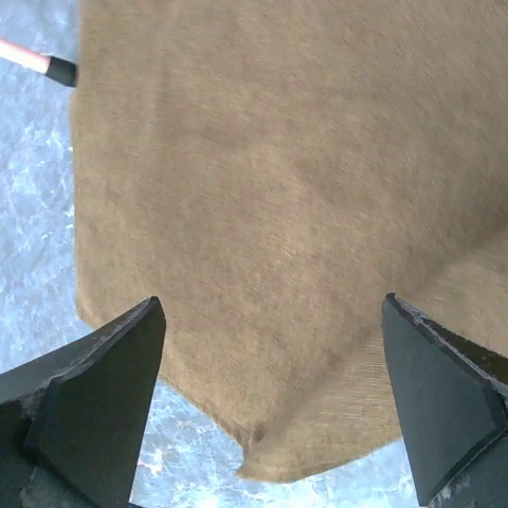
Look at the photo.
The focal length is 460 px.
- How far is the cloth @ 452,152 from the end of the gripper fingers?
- Roughly 0.108 meters.
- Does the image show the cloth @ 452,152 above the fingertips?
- Yes.
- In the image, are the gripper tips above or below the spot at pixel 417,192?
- Below.
